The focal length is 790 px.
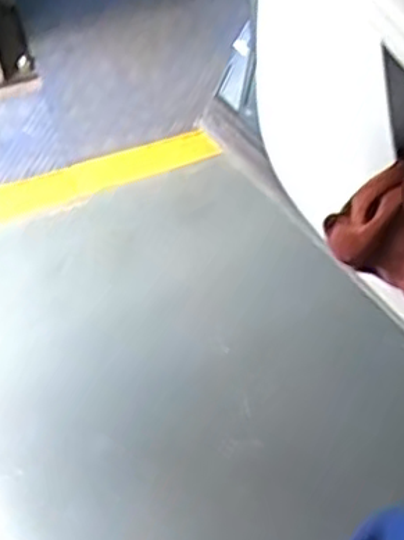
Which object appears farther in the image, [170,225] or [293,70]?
[170,225]

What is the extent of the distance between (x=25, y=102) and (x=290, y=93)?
1039mm

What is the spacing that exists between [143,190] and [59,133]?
262mm

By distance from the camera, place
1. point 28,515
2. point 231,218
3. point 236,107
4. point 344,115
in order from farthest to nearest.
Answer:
point 231,218 > point 28,515 > point 236,107 > point 344,115

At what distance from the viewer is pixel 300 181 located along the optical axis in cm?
104.4

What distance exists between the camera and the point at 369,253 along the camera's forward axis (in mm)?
883

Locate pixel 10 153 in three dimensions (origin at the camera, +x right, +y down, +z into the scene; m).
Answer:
(-0.422, -0.257, 1.731)

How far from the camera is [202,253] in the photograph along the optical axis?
5.661 feet

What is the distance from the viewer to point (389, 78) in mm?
781

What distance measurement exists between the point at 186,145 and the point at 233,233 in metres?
0.220

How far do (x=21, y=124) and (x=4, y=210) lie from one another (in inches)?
9.11

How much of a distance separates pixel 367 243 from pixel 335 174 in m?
0.145

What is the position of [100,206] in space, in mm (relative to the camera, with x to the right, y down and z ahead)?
(-214, -135, 1660)

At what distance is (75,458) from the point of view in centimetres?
151.7

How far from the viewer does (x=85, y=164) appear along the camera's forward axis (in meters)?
1.640

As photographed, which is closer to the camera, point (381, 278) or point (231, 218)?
point (381, 278)

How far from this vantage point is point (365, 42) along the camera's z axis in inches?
30.14

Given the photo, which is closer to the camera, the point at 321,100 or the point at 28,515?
the point at 321,100

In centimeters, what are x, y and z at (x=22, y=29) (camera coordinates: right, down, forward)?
(-42.6, -57.1, 187.1)

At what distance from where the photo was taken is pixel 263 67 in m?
0.940

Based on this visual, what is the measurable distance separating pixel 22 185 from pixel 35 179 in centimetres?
2.9

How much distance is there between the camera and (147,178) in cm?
159.5

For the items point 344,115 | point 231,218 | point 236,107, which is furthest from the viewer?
point 231,218
